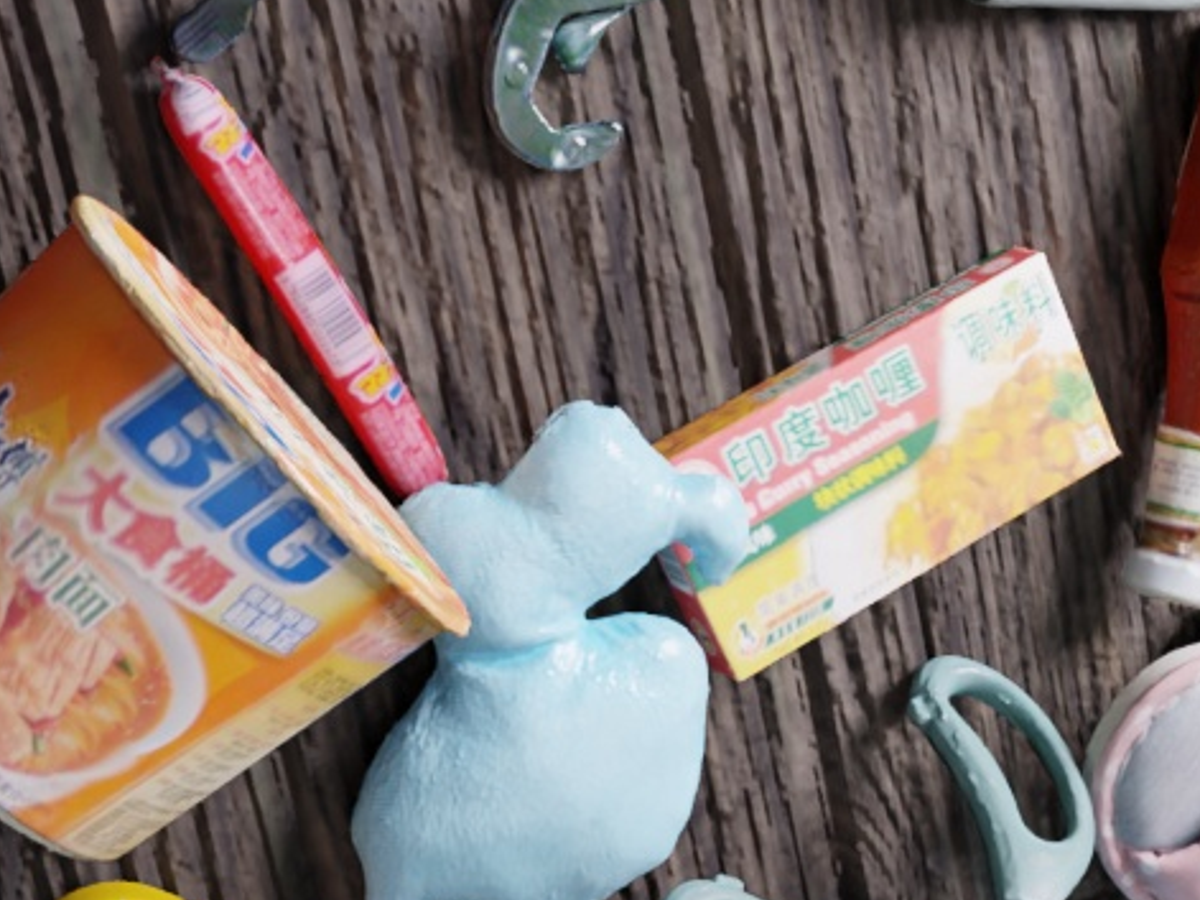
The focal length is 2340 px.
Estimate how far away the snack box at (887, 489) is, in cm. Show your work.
Endpoints: (666, 577), (1079, 344)
Real size ≈ 15.4 cm
Size in pixels = √((1079 - 666)² + (577 - 344)²) = 474 px
Distance = focal length × real size / size in pixels = 2340 × 15.4 / 474 = 76.0 cm
